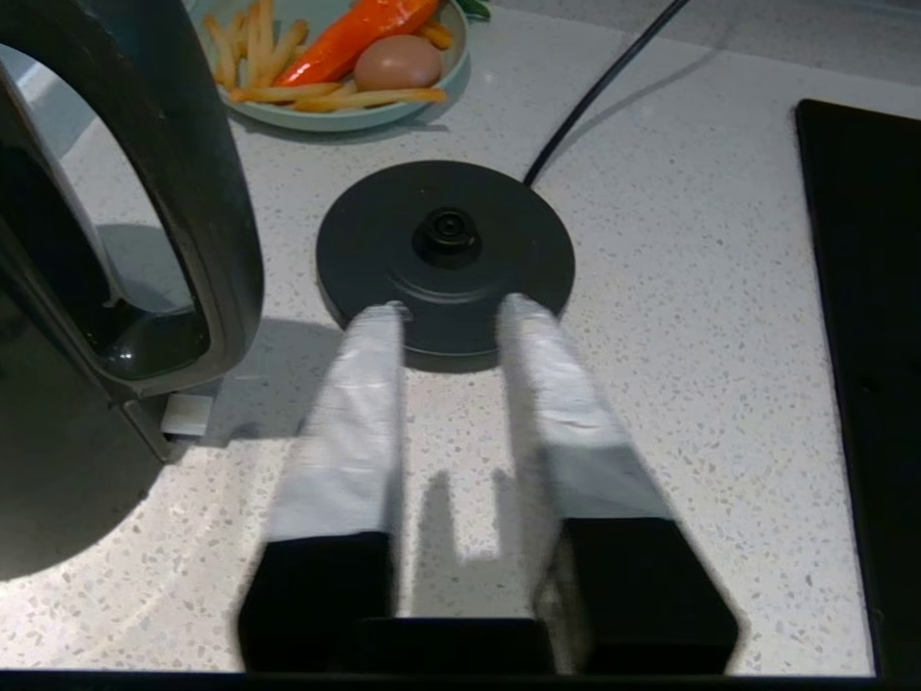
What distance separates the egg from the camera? 15.4 inches
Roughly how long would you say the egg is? 2.2 inches
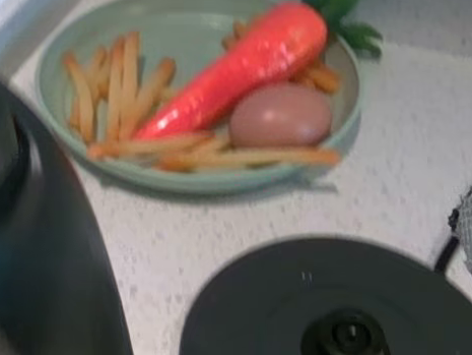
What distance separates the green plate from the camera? 18.2 inches
